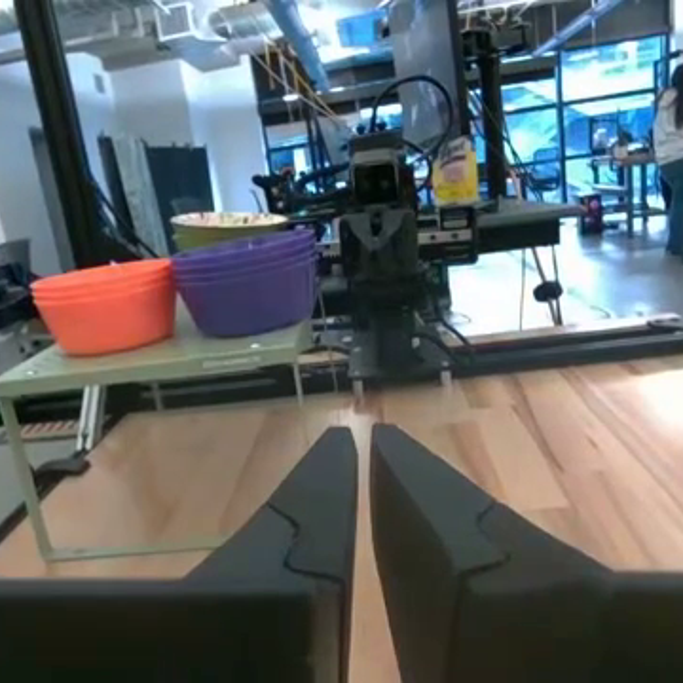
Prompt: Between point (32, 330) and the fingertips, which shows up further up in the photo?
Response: point (32, 330)

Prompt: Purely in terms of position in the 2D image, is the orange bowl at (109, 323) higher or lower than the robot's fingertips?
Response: higher

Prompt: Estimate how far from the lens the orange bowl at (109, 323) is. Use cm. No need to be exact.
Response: about 49 cm

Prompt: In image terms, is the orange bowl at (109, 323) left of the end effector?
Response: yes

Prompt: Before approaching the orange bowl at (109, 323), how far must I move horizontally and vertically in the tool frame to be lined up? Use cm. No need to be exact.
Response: left by 17 cm, down by 10 cm

